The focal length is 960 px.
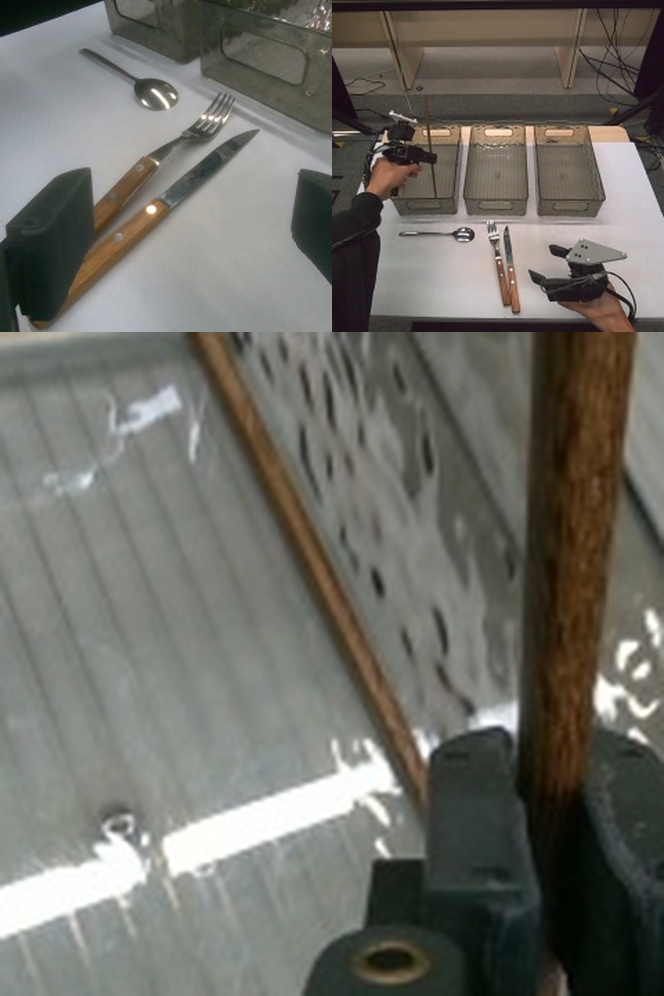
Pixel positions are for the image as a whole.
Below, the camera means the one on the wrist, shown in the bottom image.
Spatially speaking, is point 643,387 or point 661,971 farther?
point 643,387

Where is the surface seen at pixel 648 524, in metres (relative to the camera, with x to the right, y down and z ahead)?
(0.061, -0.027, 0.182)

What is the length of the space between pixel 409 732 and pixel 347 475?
0.208 ft

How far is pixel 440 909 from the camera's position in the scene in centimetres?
7.6

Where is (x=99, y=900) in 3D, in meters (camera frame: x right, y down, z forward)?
(-0.049, 0.051, 0.208)

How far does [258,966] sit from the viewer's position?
0.681 ft

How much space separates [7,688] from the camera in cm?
22.5

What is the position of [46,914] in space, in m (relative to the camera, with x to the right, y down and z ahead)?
(-0.059, 0.052, 0.205)

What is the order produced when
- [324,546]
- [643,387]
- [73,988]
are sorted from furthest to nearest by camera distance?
1. [643,387]
2. [324,546]
3. [73,988]

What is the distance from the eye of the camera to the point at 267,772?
226mm

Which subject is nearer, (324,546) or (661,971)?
(661,971)

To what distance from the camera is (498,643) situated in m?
0.189

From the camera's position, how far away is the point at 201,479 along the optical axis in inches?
10.07

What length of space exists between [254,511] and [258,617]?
0.030 metres

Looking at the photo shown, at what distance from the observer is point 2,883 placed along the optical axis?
0.678ft

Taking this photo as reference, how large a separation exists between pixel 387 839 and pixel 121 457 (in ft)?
0.384

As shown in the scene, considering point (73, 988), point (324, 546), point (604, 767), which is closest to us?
point (604, 767)

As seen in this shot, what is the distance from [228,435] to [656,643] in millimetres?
131

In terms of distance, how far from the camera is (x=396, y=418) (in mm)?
206

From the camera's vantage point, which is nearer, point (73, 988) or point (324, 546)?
point (73, 988)

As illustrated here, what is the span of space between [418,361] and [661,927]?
14.8cm

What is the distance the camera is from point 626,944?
74 mm

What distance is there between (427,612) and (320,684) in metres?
0.037
